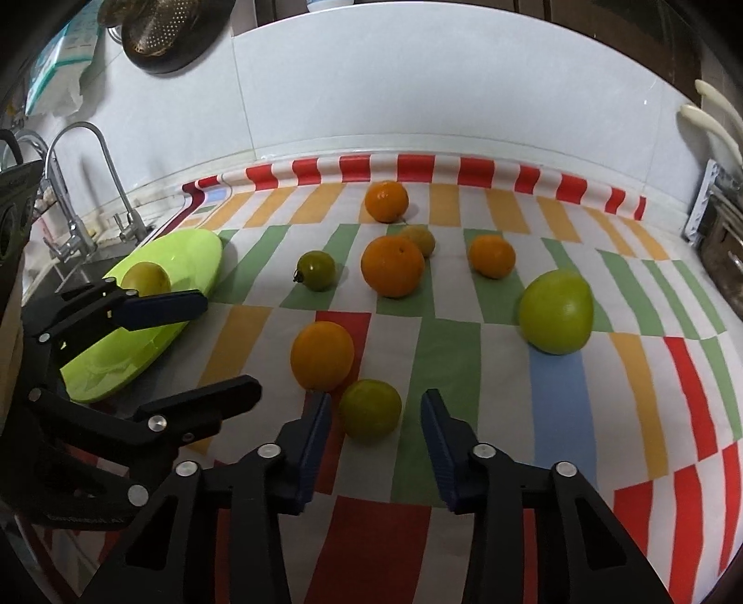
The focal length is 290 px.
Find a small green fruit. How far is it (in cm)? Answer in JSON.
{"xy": [370, 409], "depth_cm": 11.8}
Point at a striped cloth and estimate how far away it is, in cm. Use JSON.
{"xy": [464, 352], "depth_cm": 15.8}
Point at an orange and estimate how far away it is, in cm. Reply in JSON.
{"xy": [322, 355], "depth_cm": 13.4}
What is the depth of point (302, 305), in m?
0.193
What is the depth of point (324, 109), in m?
0.286
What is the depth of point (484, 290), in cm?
19.2
